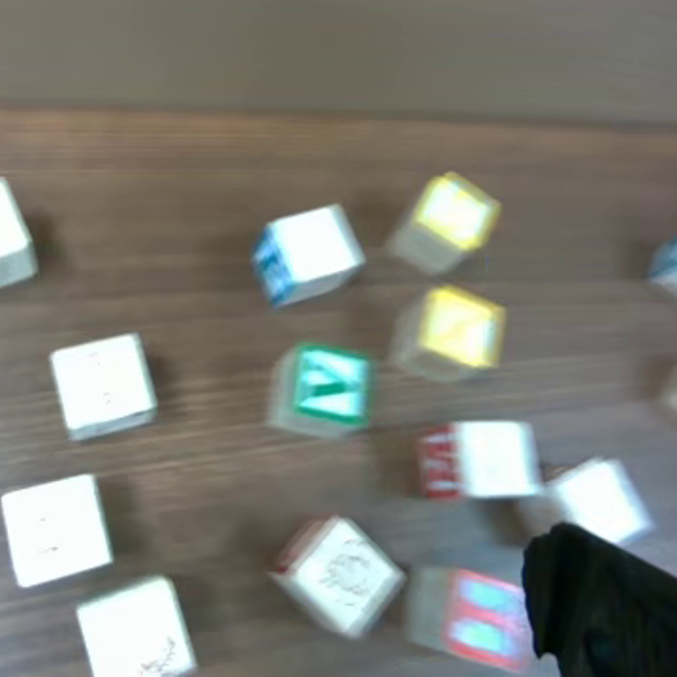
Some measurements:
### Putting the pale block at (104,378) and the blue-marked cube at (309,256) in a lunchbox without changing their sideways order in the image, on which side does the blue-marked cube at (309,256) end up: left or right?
right

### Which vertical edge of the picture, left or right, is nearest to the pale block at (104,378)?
left

